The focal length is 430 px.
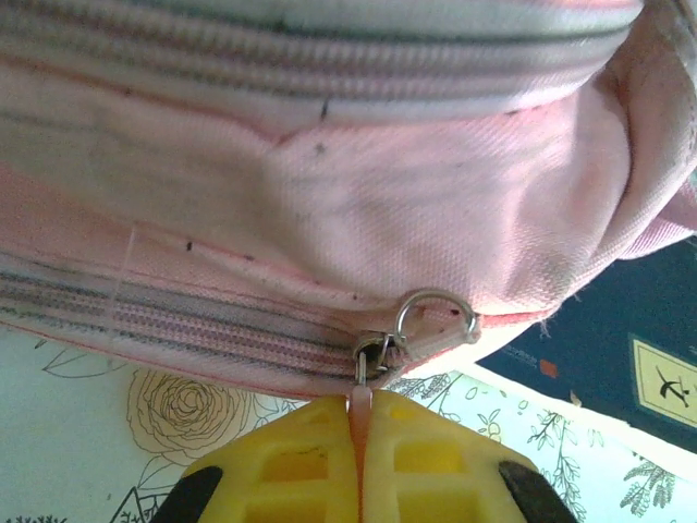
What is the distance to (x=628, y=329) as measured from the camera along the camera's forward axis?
0.602 ft

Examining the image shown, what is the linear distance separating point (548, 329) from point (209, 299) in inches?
5.59

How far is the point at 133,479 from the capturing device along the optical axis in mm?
125

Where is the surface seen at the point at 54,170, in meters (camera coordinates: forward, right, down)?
(0.070, -0.050, -0.015)

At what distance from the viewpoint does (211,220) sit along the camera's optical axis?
0.073 m

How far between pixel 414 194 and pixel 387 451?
1.65 inches

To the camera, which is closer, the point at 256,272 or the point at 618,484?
the point at 256,272

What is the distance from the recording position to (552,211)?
78 millimetres

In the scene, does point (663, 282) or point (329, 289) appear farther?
point (663, 282)

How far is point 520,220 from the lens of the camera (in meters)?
0.077

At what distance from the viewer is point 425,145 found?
6.6 centimetres

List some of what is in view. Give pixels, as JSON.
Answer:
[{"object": "metal slider ring", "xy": [438, 311]}]

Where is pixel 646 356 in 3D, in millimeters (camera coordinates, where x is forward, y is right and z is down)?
(178, 124, 40)

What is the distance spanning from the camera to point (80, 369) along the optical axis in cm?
13.2

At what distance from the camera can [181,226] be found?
0.242 feet

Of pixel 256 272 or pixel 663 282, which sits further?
pixel 663 282

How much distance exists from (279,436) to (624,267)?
0.643 feet

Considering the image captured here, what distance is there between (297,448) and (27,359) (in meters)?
0.107
